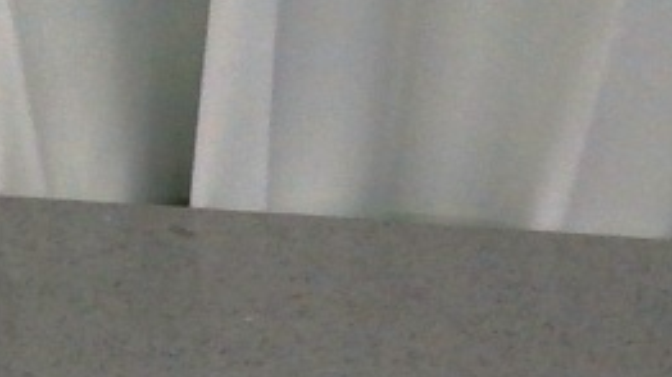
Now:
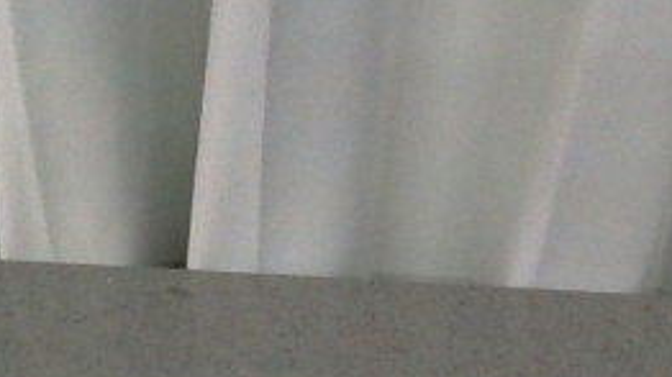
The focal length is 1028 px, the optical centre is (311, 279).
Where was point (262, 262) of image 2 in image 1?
[271, 199]
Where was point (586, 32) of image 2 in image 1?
out of view
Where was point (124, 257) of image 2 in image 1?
[123, 192]
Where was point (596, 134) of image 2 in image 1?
[635, 66]
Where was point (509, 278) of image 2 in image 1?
[535, 220]
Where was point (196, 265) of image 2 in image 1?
[200, 202]
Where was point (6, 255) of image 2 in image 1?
out of view
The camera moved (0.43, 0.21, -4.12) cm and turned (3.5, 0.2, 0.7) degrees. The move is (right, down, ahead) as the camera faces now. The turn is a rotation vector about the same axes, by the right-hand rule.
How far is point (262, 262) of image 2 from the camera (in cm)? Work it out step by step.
In image 1: (271, 199)
Lens distortion: small
Without the rotation = (271, 199) rotated by (-3.5, -0.2, -0.7) degrees = (267, 262)
Parallax in x = 267 - 262 = 5 px, too small to triangulate
Depth ~ 64.9 cm
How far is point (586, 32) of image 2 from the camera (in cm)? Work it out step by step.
In image 1: out of view, so can't triangulate
Depth ~ 55.3 cm
